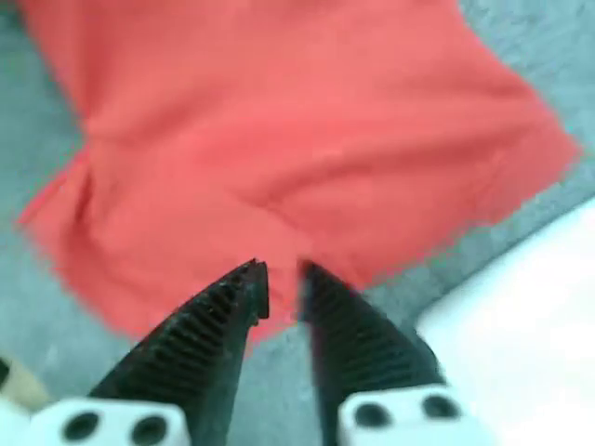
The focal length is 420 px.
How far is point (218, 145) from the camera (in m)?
0.187
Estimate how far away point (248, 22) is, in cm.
17.6
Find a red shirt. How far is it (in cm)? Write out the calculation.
Location: (280, 130)
Opposite edges: (64, 170), (564, 170)
Apparent size = 564 - 64 = 500 px
Physical size ≈ 24.5 cm
Depth = focal length × physical size / apparent size = 420 × 24.5 / 500 = 20.6 cm
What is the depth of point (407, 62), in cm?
19.4
